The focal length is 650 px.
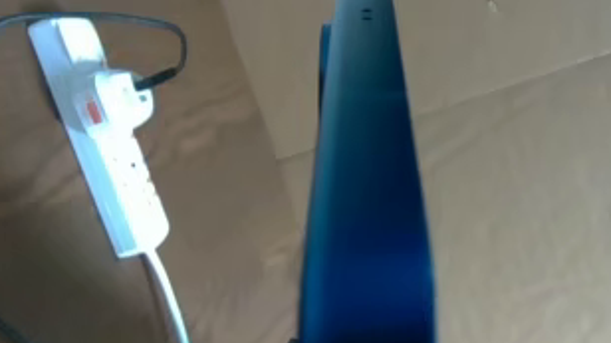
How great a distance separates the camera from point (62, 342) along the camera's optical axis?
1.565ft

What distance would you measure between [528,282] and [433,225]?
15.8cm

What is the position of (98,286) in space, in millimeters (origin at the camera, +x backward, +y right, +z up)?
(-530, -163, -91)

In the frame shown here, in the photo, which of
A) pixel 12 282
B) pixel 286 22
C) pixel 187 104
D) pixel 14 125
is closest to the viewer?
pixel 12 282

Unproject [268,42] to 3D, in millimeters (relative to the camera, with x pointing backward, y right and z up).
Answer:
(-948, -52, 189)

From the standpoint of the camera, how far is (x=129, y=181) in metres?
0.562

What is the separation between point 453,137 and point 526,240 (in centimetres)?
18.0

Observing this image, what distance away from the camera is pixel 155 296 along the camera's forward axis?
598 mm

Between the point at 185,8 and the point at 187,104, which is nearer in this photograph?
the point at 187,104

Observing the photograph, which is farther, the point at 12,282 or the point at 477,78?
the point at 477,78

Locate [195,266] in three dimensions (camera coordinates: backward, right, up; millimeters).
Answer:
(-676, -111, -97)

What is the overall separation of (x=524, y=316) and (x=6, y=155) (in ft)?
2.375

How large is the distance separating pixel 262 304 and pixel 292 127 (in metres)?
0.283

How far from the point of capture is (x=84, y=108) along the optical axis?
517 millimetres

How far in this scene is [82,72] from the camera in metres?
0.533

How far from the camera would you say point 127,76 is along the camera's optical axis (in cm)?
53.9

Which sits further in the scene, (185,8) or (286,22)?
(286,22)

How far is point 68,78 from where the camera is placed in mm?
527

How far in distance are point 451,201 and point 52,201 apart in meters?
0.572

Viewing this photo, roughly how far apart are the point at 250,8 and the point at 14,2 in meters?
0.450

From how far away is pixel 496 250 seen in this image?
35.84 inches

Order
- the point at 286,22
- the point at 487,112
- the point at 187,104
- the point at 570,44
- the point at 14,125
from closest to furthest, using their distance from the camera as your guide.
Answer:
the point at 14,125 → the point at 187,104 → the point at 570,44 → the point at 487,112 → the point at 286,22

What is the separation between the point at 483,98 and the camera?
87.0 cm
